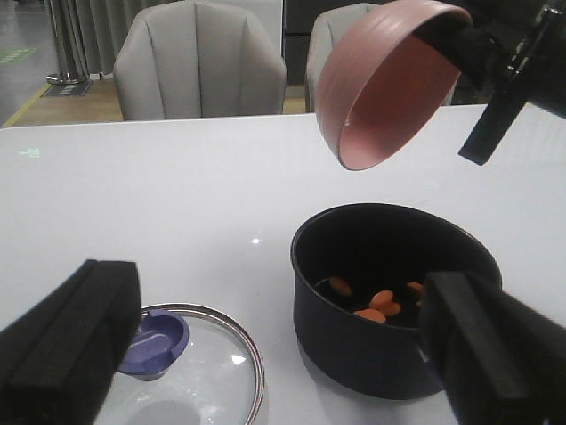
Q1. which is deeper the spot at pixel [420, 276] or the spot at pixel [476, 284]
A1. Of the spot at pixel [420, 276] and the spot at pixel [476, 284], the one with the larger depth is the spot at pixel [420, 276].

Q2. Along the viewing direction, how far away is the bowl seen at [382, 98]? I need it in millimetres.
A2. From the lens, the bowl seen at [382, 98] is about 363 millimetres away.

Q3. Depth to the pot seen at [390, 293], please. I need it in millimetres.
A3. The pot seen at [390, 293] has a depth from the camera of 439 millimetres.

